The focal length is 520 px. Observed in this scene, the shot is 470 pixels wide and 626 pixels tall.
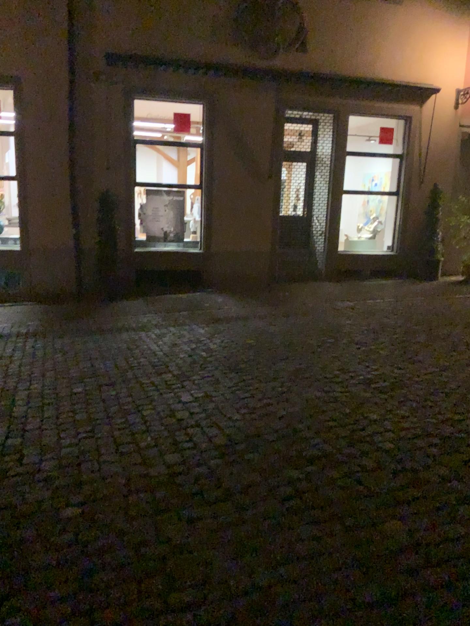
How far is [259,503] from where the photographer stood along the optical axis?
2828 millimetres

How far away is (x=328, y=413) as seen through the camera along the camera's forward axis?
164 inches

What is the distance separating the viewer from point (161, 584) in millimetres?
2221

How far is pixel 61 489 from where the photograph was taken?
3.05m

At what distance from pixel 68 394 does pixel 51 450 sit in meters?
1.20

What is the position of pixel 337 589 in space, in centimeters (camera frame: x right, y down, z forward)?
(43, 118, 217)

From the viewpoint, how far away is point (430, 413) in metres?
4.09

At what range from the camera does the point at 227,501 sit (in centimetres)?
286

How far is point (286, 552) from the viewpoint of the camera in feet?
7.89

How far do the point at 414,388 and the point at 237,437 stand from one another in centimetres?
188

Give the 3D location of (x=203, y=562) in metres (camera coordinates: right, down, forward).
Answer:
(-0.14, 1.16, 2.35)

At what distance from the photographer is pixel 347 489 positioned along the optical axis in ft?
9.70

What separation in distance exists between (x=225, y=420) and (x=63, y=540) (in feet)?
5.61

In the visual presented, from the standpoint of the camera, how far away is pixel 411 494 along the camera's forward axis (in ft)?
9.48

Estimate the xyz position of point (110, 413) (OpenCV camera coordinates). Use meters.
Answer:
(-1.01, 0.88, 4.25)
